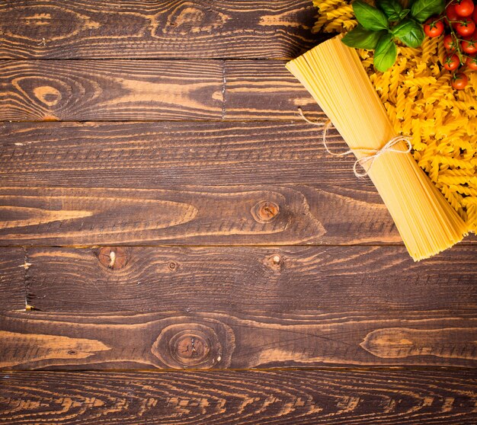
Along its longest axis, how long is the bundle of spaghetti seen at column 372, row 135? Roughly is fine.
10in.
